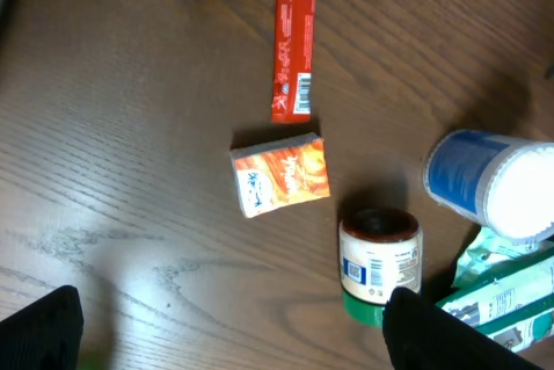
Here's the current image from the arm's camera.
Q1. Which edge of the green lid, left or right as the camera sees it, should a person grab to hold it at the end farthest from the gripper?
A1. right

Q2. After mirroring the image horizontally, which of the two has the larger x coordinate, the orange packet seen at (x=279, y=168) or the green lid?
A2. the orange packet

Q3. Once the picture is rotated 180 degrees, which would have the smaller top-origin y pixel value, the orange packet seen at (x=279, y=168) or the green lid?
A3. the green lid

